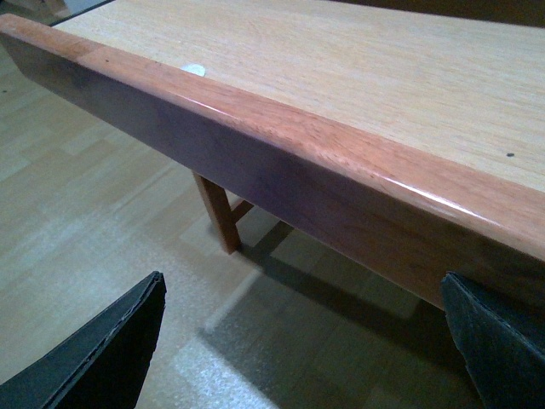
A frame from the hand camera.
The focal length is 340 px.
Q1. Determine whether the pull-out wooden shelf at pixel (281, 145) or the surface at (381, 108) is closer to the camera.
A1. The pull-out wooden shelf at pixel (281, 145)

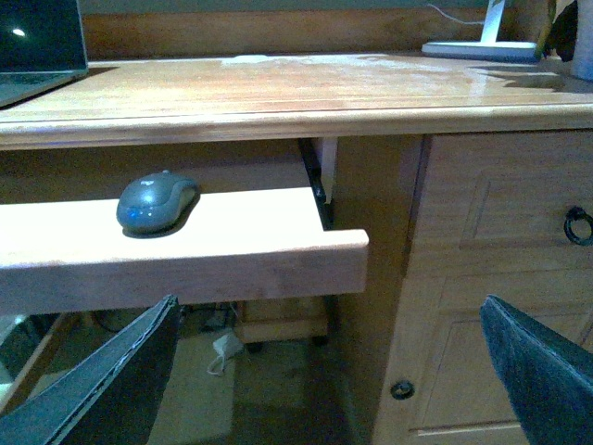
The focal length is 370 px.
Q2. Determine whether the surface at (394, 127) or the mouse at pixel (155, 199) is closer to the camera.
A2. The mouse at pixel (155, 199)

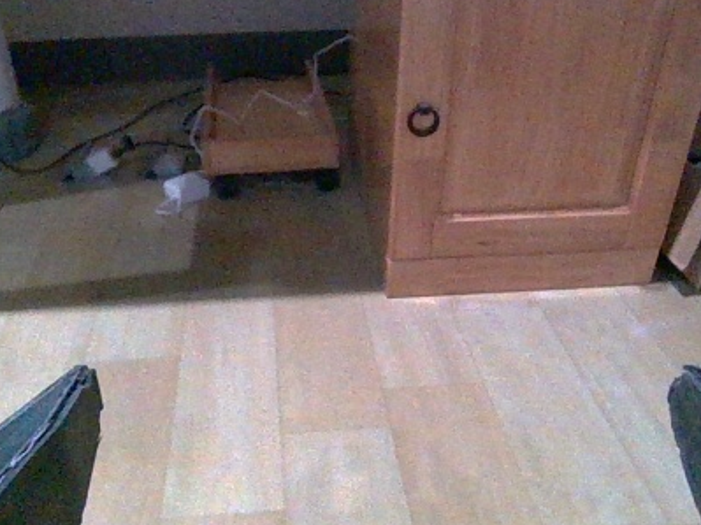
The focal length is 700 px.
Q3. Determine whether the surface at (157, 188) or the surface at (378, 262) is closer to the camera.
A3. The surface at (378, 262)

